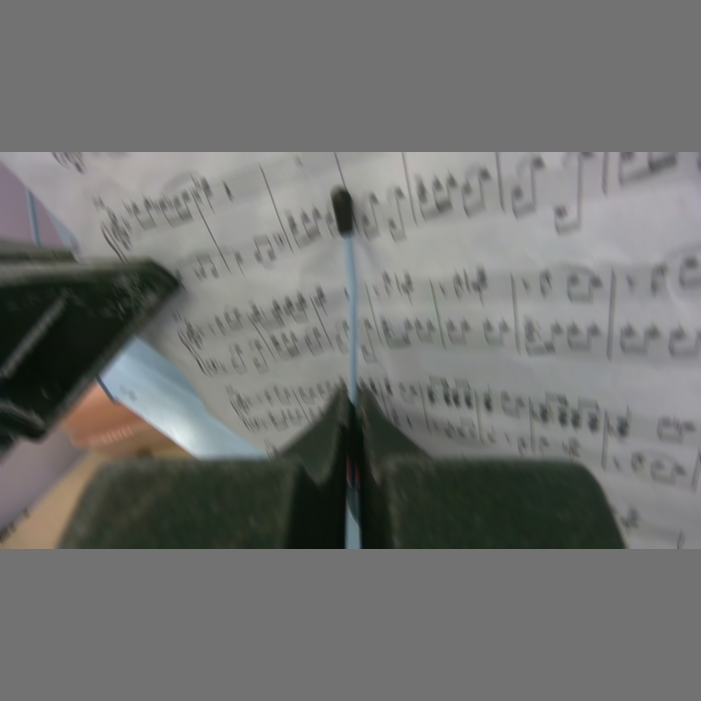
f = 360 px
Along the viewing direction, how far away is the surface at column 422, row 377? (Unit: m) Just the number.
0.125
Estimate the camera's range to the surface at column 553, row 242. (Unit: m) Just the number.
0.085
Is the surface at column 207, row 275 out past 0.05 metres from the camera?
Yes.
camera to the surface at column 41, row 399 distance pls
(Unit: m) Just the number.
0.138
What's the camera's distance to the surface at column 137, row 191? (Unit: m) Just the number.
0.111
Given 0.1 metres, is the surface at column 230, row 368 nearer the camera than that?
No.
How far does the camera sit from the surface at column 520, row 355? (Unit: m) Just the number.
0.104
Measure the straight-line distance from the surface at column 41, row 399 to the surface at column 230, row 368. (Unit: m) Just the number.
0.071
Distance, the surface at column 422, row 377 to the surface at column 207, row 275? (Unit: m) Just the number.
0.082
